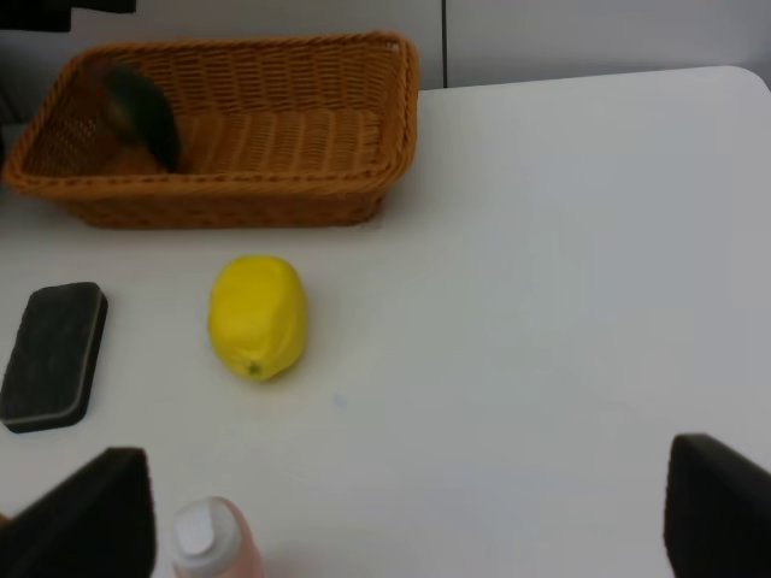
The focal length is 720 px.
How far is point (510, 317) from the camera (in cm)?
47.1
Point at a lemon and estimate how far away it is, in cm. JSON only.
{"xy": [258, 306], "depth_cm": 42.6}
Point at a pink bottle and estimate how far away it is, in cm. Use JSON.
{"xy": [210, 535], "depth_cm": 27.3}
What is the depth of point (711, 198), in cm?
52.9
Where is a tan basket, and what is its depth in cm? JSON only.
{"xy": [298, 127], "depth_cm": 62.4}
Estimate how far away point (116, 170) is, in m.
0.600
